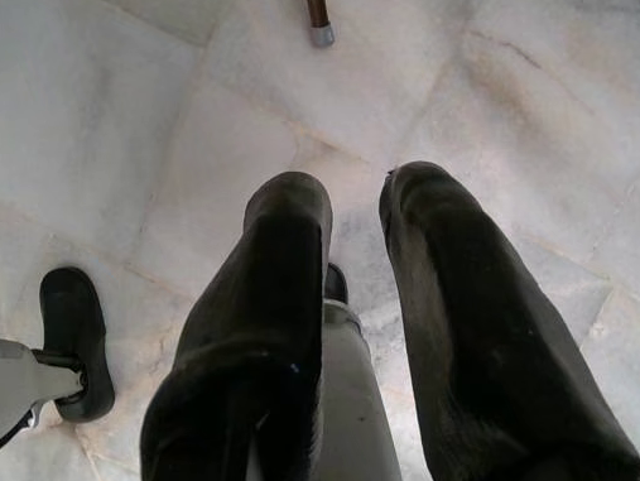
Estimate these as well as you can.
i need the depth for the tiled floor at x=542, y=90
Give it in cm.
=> 63.6 cm.
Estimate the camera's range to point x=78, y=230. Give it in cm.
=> 67.0 cm.
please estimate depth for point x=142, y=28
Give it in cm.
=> 65.4 cm.
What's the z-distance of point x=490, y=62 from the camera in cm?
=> 63.6 cm.
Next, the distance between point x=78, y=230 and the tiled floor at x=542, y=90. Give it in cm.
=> 62.4 cm.
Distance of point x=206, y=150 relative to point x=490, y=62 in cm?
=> 38.0 cm.
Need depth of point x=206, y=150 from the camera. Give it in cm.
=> 65.8 cm.
